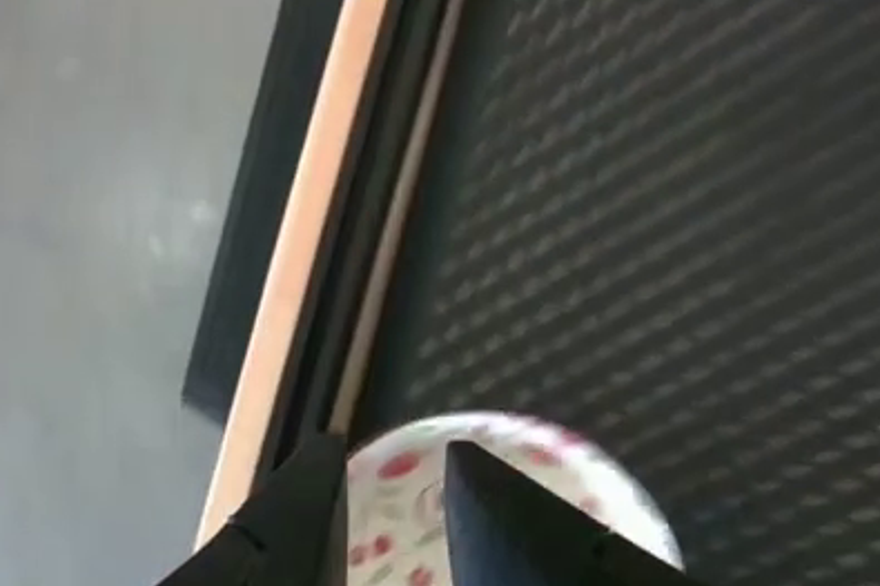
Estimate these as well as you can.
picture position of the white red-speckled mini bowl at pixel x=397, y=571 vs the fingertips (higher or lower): lower
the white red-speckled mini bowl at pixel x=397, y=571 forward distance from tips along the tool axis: 0.114 meters
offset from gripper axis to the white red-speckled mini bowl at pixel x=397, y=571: 0.011 meters to the right, 0.106 meters down
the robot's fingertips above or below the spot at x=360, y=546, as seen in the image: above
